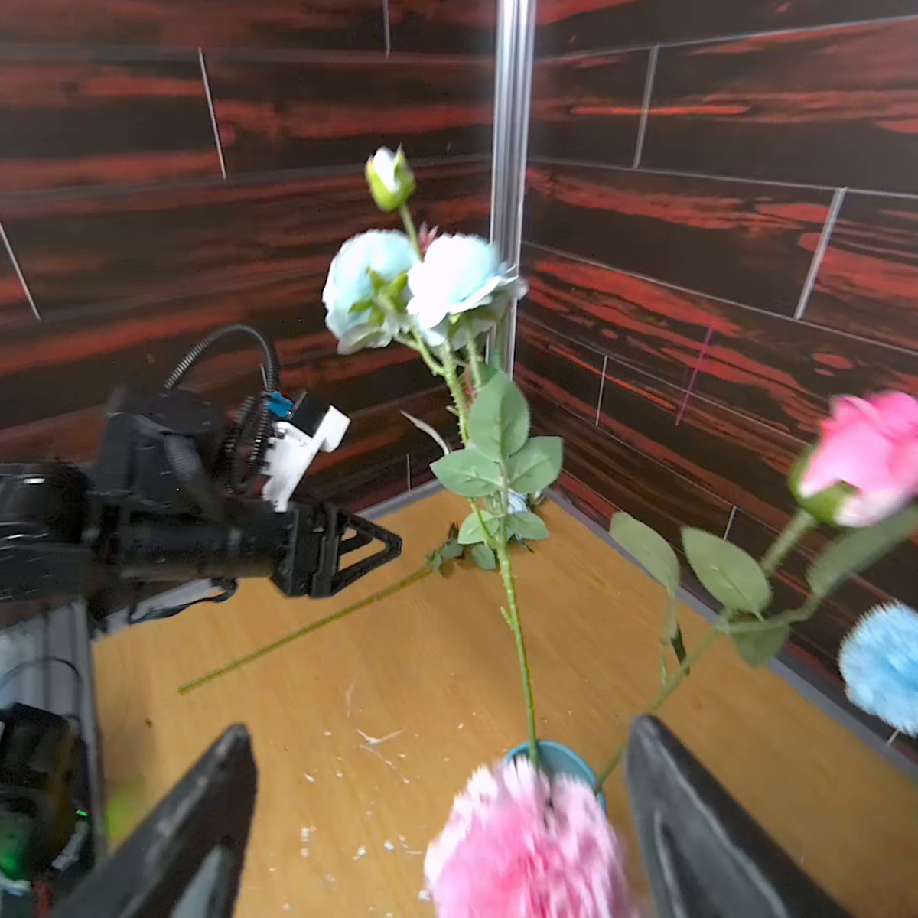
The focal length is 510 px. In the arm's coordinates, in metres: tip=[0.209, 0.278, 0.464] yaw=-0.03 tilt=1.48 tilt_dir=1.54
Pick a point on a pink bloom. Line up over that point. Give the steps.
Pink bloom: at (522, 843)
Where the gripper would land: below the image
Error right in the image: about 0.029 m
Error up in the image: about 0.030 m
Image right, in the arm's axes = (cos(yaw), sin(yaw)) = (cos(-0.03), sin(-0.03)) = (1.000, -0.030)
Image up, in the arm's axes = (-sin(yaw), cos(yaw)) = (0.030, 1.000)
Move = error right * image right + error up * image up = 0.029 * (1.000, -0.030) + 0.030 * (0.030, 1.000) = (0.030, 0.029) m
Target = tip + move = (0.209, 0.278) + (0.030, 0.029) = (0.239, 0.307) m
Length of the move = sqrt(0.030^2 + 0.029^2) = 0.042 m
Lined up already (within 0.02 m)? 0.042 >= 0.02, so no
